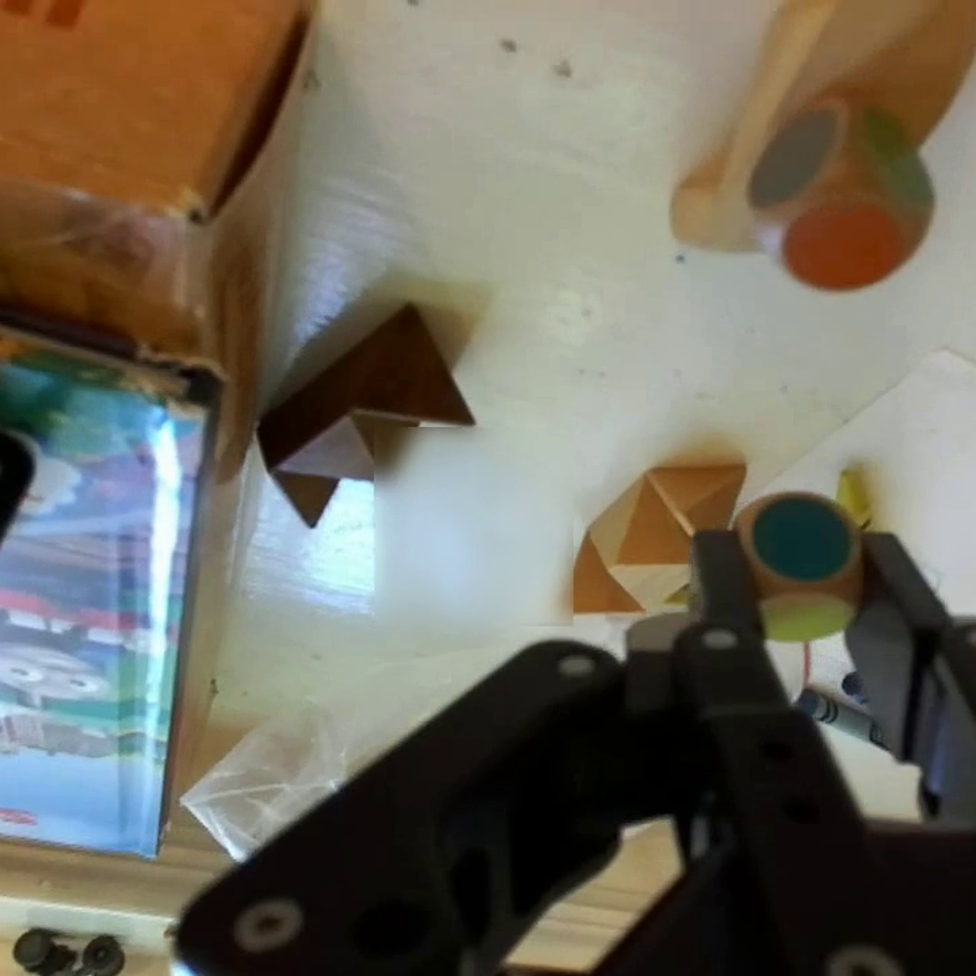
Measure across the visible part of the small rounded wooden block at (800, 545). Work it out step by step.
Real span ≈ 2.4 cm
Edges: (786, 494), (826, 635)
Span in pixels = √((826 − 786)² + (635 − 494)²) = 147 px
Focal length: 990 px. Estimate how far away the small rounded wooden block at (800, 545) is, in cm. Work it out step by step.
Distance = focal length × real span ÷ span in pixels = 990 × 2.4 ÷ 147 = 16.2 cm
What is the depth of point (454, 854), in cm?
9.3
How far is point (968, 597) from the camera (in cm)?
29.0
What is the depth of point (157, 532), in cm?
16.7
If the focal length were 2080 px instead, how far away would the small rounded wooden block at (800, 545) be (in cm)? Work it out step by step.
Distance = focal length × real span ÷ span in pixels = 2080 × 2.4 ÷ 147 = 34.0 cm
